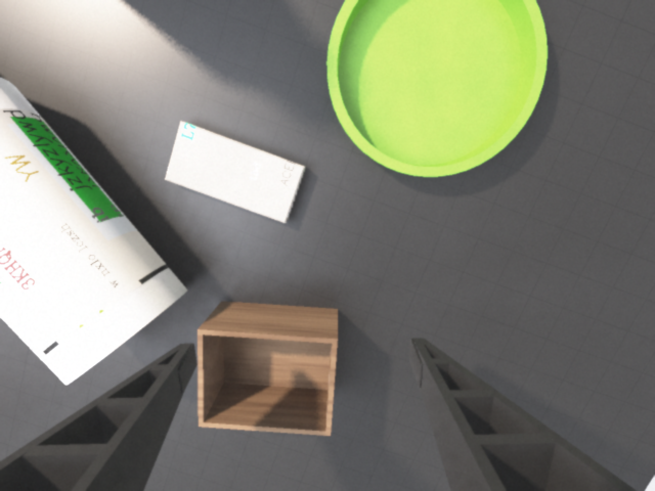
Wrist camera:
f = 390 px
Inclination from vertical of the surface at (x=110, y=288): 45°
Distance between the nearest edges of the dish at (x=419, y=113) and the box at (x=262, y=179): 27 millimetres
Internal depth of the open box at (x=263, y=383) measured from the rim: 37 millimetres
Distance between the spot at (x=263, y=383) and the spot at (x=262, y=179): 120 millimetres
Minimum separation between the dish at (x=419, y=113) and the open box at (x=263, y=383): 83 millimetres
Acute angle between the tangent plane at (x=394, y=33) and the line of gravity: 90°
